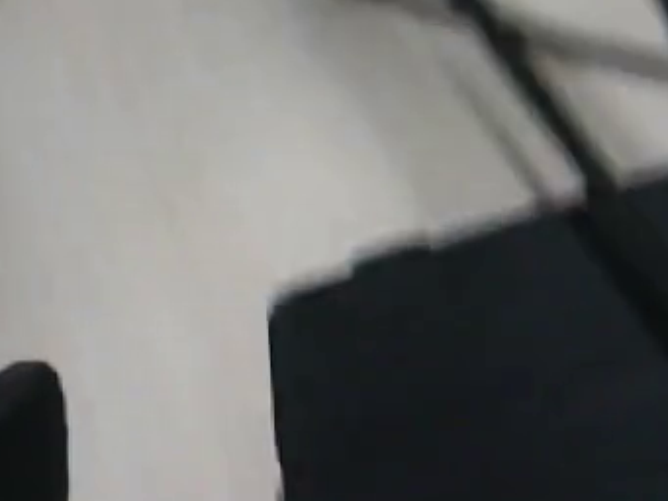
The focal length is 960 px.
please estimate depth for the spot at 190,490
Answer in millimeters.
Approximately 360mm.
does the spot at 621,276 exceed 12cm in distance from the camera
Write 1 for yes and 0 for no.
1
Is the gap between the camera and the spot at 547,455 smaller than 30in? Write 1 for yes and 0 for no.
1
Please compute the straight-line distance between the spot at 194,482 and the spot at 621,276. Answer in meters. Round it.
About 0.18m.
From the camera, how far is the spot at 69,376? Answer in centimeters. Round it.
Roughly 41cm.
